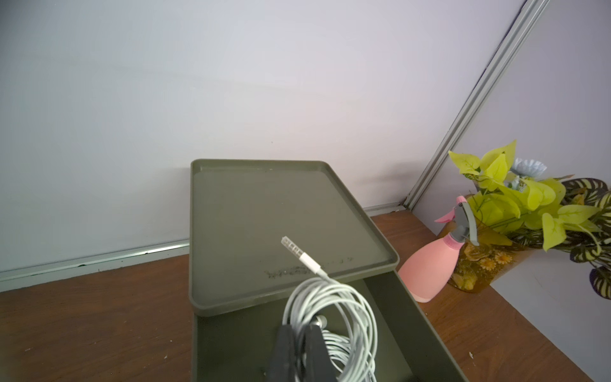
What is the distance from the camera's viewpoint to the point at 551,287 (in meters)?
0.472

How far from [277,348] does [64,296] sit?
1.470 ft

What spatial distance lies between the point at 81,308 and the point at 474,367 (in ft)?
2.154

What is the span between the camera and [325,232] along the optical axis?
0.239 m

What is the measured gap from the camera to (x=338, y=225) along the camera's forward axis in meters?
0.254

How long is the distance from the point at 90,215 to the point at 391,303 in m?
0.447

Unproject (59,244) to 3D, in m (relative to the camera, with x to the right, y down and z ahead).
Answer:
(-0.388, 0.053, 0.337)

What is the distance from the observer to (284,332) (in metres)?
0.087

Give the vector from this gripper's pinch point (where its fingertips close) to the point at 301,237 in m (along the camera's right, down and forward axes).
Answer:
(-0.004, -0.021, 0.132)

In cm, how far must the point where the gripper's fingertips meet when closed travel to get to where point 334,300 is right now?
1.8

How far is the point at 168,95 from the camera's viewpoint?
28.1cm

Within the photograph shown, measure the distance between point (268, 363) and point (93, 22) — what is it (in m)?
0.350

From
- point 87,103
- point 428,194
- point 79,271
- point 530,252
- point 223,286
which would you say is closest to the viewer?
point 223,286

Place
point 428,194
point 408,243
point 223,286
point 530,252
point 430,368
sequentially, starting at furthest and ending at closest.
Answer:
point 428,194, point 408,243, point 530,252, point 430,368, point 223,286

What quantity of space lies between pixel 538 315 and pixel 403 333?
52.6 cm

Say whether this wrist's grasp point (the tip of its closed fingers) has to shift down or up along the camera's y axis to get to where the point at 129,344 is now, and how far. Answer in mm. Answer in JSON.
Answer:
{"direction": "down", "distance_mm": 130}

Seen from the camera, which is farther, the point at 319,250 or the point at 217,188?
the point at 217,188

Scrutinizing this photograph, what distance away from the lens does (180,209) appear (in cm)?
39.4

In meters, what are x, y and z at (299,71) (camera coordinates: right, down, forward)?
(-0.010, -0.199, 0.334)

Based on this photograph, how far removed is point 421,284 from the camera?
1.461ft

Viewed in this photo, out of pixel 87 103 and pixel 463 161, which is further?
pixel 463 161

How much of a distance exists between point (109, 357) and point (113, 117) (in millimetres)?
296

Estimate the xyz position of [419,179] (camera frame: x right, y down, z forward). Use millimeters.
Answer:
(368, -85, 697)

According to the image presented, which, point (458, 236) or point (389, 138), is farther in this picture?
point (389, 138)

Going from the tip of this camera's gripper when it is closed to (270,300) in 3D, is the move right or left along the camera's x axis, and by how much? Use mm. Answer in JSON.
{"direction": "left", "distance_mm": 29}

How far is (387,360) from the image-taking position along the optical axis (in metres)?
0.215

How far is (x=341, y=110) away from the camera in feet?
1.352
